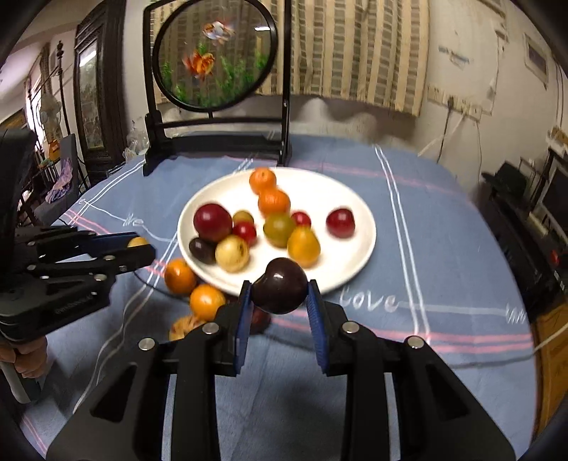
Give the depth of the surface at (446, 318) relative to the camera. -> Depth: 17.5 cm.
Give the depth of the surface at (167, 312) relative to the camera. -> Depth: 19.9 cm.
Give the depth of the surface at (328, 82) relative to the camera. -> Depth: 75.6 cm.
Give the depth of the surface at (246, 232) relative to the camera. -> Depth: 25.2 cm.
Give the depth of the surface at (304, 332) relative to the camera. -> Depth: 18.7 cm.
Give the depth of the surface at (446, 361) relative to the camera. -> Depth: 13.8 cm.
